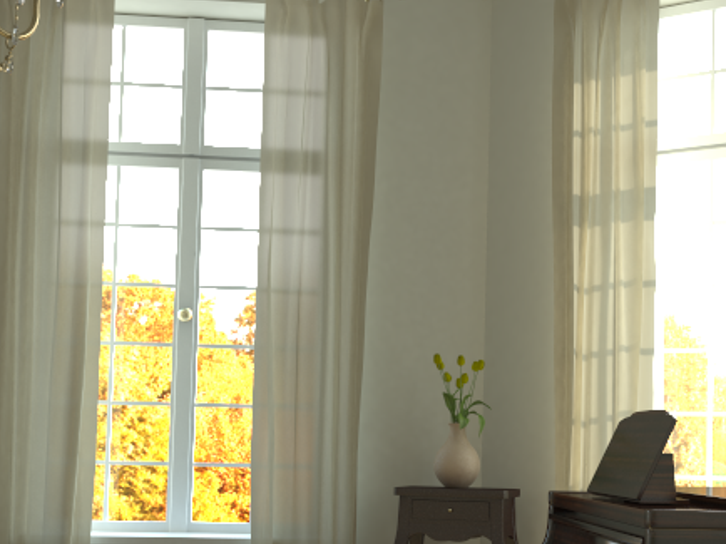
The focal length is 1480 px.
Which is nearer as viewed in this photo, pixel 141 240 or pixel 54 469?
pixel 54 469

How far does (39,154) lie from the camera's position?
273 inches

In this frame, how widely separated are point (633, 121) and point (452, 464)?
5.64 ft

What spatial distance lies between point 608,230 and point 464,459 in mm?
1208

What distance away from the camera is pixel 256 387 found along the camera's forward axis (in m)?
6.85

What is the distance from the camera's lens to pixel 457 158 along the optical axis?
719cm

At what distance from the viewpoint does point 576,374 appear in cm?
650

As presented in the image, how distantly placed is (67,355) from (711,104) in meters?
3.14

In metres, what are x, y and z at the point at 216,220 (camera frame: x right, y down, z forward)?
(-0.72, -0.25, 7.42)

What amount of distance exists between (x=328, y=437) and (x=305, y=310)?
0.60 m

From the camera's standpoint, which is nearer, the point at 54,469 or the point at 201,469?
the point at 54,469

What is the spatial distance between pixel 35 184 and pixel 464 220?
6.55 ft

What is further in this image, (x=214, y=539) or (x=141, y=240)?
(x=141, y=240)

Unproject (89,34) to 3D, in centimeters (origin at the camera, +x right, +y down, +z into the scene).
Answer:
(-124, -108, 696)

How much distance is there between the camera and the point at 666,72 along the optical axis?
22.8 ft

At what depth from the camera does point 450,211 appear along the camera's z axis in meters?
7.17

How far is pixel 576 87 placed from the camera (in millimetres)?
6681

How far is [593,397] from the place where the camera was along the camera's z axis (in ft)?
21.1

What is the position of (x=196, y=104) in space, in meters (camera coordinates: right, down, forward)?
(-0.81, -0.82, 7.45)

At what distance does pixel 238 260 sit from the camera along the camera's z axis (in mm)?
7401

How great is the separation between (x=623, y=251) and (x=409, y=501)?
146cm
